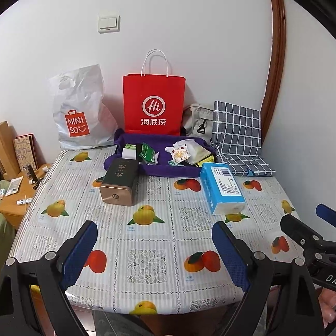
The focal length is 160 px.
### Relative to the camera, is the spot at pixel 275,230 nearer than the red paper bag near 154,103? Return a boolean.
true

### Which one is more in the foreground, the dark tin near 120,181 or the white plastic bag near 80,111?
the dark tin

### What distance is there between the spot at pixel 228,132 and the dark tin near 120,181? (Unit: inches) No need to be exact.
18 inches

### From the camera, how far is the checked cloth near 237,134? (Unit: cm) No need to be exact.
62 centimetres

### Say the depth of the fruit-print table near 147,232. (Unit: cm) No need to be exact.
34 centimetres

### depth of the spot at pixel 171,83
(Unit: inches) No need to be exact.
21 inches

